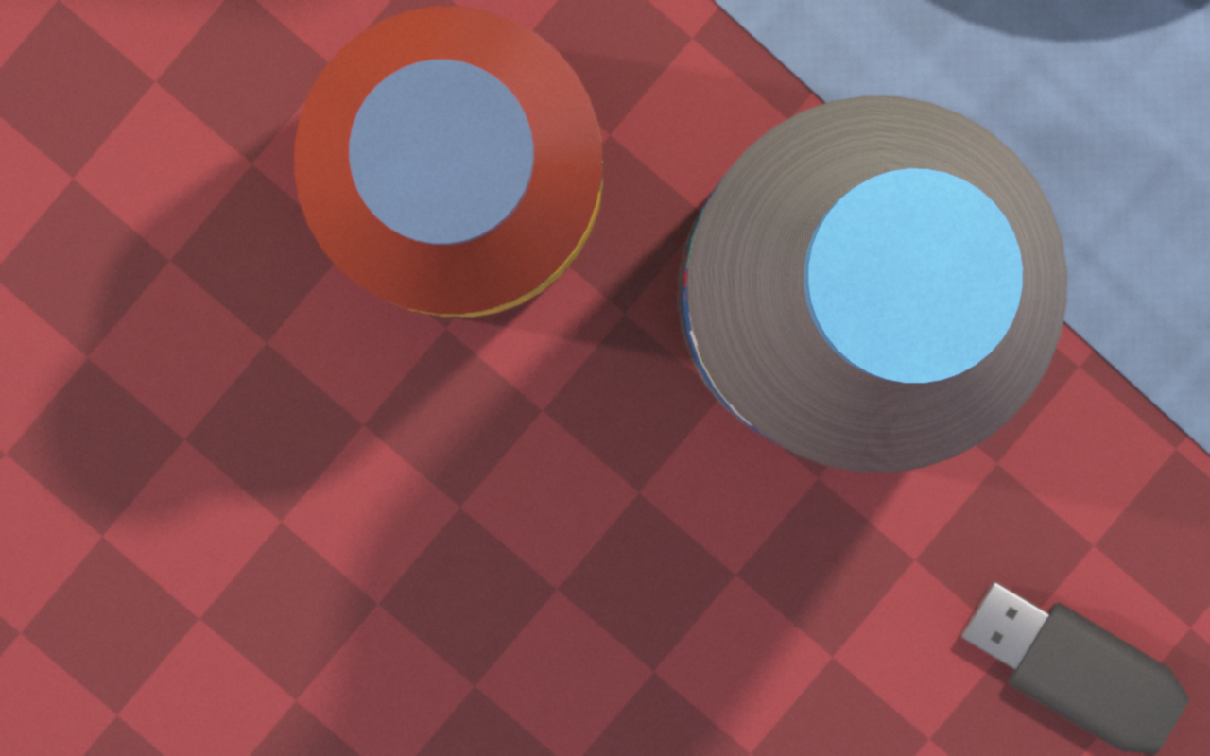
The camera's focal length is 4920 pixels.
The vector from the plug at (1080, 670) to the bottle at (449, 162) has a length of 7.1 inches.
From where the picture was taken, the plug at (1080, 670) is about 35.9 inches away.
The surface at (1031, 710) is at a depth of 36.2 inches.
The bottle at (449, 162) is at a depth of 31.6 inches.
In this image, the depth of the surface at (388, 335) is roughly 36.2 inches.
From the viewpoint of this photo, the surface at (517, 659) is 36.2 inches away.
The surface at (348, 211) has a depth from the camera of 32.5 inches.
